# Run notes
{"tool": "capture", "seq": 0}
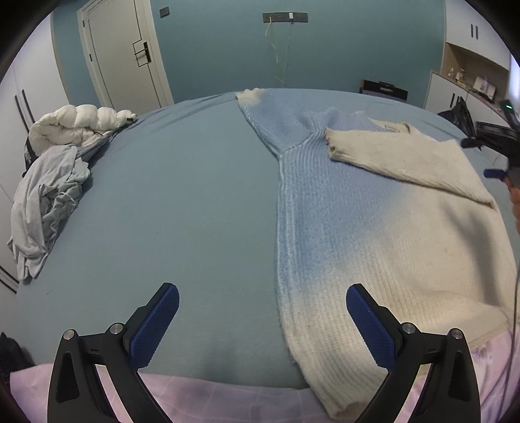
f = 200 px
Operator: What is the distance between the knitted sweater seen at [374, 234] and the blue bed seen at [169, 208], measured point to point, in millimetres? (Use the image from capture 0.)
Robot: 329 mm
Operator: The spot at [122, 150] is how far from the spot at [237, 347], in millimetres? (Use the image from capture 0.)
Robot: 666 mm
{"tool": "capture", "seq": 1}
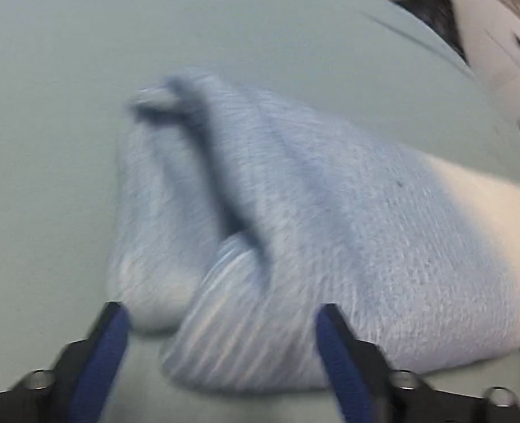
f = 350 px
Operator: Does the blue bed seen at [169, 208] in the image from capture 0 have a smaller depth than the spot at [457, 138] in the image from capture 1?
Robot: yes
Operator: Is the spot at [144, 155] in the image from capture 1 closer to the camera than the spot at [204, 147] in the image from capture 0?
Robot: yes
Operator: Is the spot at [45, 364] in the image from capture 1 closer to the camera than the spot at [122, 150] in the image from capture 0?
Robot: yes
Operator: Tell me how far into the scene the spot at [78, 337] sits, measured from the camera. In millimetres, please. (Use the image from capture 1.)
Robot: 147 mm
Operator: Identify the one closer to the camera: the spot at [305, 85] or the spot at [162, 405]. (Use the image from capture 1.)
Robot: the spot at [162, 405]
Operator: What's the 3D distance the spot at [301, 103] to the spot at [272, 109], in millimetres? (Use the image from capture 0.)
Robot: 177 mm
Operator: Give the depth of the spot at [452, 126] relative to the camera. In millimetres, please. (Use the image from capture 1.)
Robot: 425 mm
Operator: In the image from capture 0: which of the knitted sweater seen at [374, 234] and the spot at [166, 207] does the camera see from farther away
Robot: the spot at [166, 207]
